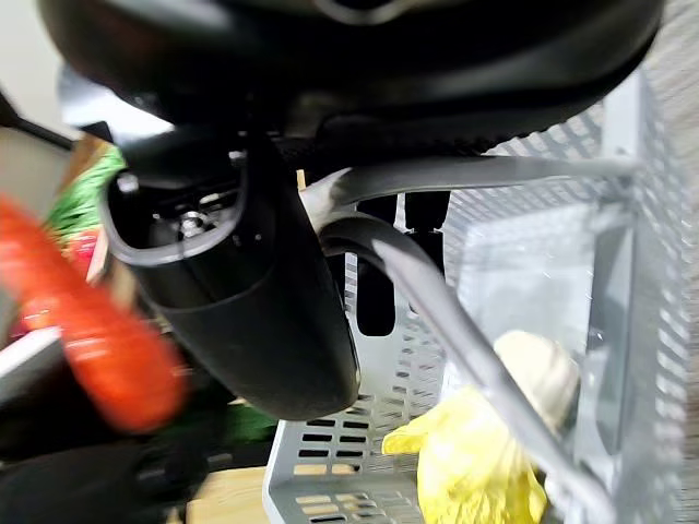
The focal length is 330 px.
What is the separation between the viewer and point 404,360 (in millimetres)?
348

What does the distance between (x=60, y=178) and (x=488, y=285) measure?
147.5 centimetres

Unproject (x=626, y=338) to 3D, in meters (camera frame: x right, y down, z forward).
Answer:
(0.132, 0.032, 0.156)

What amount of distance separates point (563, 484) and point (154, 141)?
0.165 meters

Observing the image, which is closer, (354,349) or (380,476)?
(354,349)

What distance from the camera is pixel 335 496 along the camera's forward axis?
0.277 m

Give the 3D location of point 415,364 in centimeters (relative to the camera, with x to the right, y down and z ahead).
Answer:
(7.1, 9.9, 35.3)

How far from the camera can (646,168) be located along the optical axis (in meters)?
0.179

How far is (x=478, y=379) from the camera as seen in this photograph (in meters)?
0.090

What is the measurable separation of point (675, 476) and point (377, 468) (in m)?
0.220

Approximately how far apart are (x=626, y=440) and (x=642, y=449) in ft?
0.059

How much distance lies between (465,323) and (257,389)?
5.6 centimetres

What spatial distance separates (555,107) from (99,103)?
0.072 meters

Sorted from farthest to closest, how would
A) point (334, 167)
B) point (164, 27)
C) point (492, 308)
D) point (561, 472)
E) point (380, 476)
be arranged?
point (492, 308) → point (380, 476) → point (561, 472) → point (334, 167) → point (164, 27)

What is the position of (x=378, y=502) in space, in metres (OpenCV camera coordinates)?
(0.024, 0.195, 0.278)

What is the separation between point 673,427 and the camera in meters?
0.186

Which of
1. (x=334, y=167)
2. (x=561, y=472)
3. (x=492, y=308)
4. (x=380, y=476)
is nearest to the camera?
(x=334, y=167)

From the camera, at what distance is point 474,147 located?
68 millimetres

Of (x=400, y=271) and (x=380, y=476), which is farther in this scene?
(x=380, y=476)

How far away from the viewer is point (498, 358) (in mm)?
92

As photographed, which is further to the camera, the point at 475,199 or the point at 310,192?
the point at 475,199

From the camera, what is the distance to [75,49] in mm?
42

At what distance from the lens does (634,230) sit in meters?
0.163
